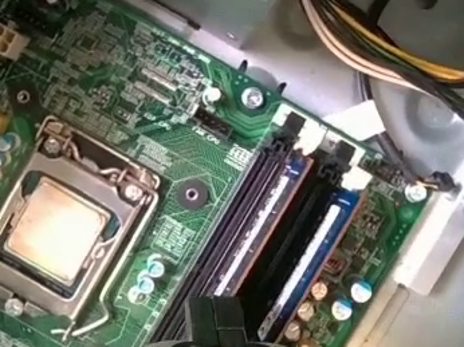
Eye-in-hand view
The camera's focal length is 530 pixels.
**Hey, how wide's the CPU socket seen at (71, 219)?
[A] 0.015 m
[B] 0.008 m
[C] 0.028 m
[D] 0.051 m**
D

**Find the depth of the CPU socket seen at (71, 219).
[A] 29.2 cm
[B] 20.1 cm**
B

